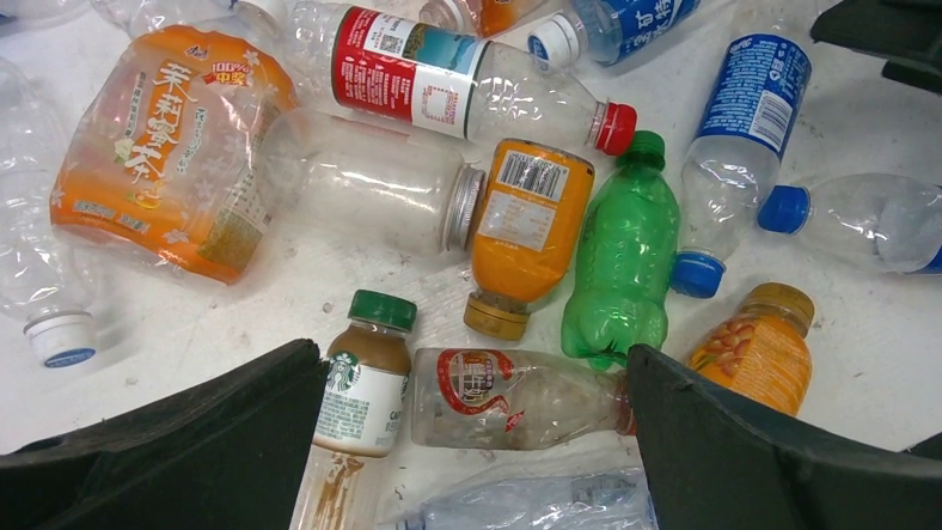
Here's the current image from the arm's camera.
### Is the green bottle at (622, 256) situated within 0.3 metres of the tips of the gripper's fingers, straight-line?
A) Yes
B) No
A

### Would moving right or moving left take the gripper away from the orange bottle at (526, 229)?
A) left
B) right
A

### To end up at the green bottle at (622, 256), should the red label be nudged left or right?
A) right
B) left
A

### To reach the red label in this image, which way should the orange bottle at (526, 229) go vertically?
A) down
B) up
A

